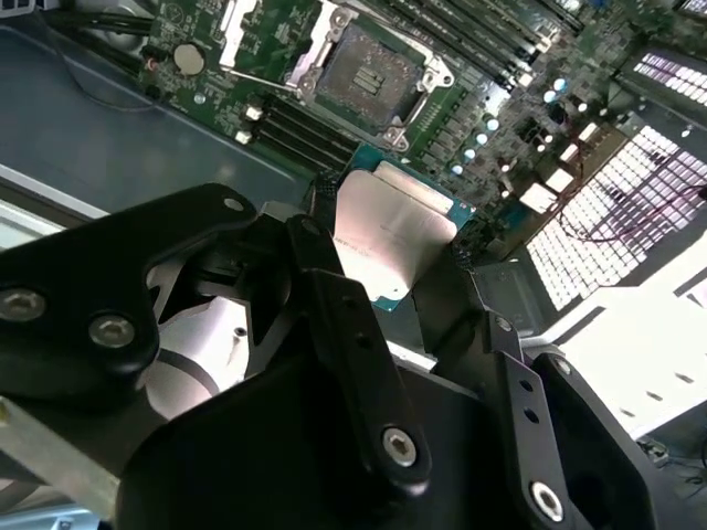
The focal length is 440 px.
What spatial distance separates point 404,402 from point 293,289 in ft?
0.12

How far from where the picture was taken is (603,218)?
0.897ft

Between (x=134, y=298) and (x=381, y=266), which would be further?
(x=381, y=266)

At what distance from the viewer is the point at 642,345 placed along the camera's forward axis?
1.551ft

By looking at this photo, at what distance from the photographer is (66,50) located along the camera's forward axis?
302mm

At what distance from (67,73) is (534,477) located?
345mm

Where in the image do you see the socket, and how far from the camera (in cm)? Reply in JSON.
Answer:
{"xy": [370, 72], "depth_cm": 30.0}

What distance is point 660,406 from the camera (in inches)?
20.94

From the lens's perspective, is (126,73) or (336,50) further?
(126,73)

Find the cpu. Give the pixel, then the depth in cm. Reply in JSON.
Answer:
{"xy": [392, 232], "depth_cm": 14.7}

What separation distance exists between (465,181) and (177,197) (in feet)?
0.94

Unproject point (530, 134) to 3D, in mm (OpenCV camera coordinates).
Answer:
(129, -93, 313)

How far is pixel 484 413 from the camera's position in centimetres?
8.7

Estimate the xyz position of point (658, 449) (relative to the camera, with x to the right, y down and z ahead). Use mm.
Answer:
(1402, 855, 1976)

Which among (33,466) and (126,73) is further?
(126,73)

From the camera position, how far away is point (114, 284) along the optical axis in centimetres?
6.9

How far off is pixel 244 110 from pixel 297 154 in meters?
0.05

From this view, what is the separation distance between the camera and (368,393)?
2.67 inches

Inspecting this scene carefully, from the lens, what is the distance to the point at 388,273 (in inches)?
6.16
